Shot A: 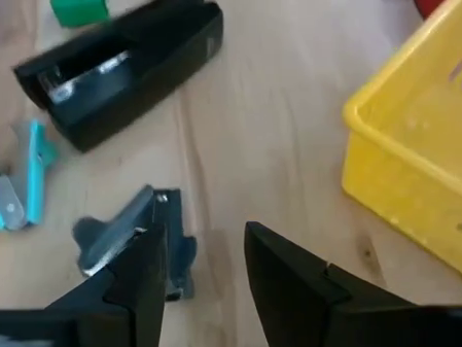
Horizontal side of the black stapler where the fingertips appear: right
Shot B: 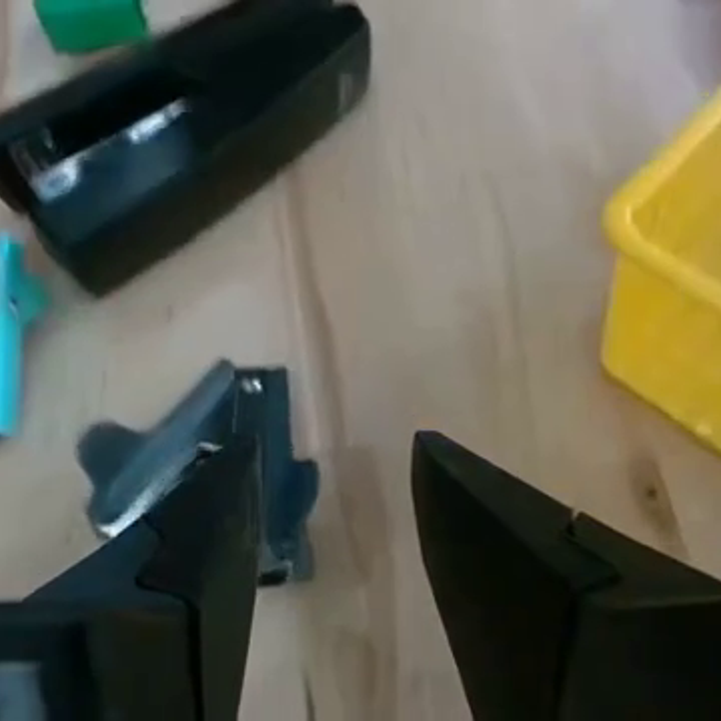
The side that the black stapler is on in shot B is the left.
